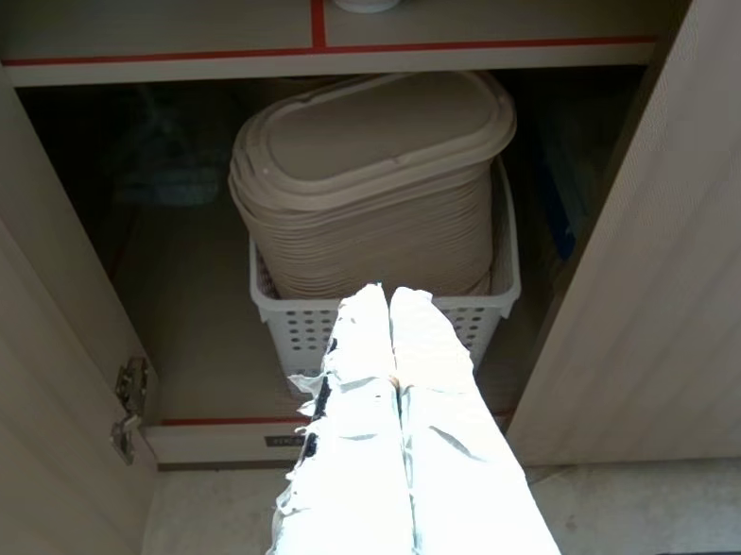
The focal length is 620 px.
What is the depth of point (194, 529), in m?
0.742
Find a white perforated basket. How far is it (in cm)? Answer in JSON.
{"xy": [300, 319], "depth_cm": 60.7}
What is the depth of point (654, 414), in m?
0.634
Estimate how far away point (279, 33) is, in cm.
44.4
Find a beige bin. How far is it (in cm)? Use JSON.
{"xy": [362, 157], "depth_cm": 50.7}
